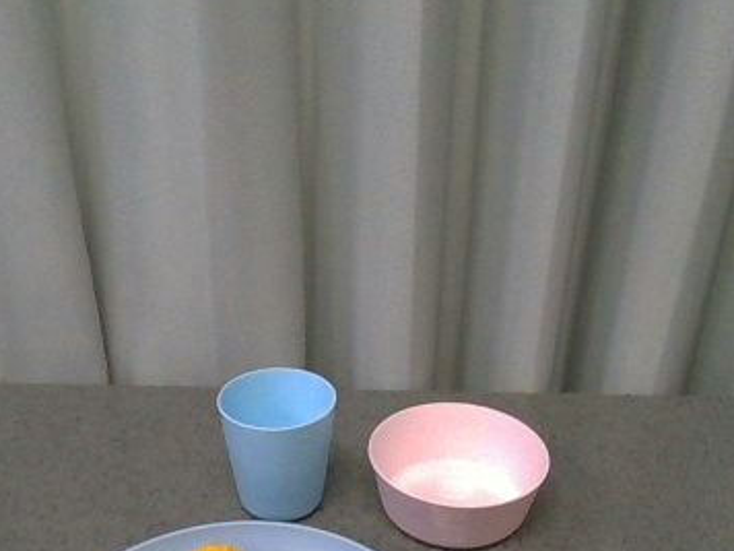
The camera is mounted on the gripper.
Q1. in this photo, which way does the blue cup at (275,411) have to slide to end up at the pink bowl at (458,467): right or left?
A1. right

Q2. Based on the image, is the pink bowl at (458,467) more than 300 mm across? Write 1 for yes and 0 for no.
A2. 0

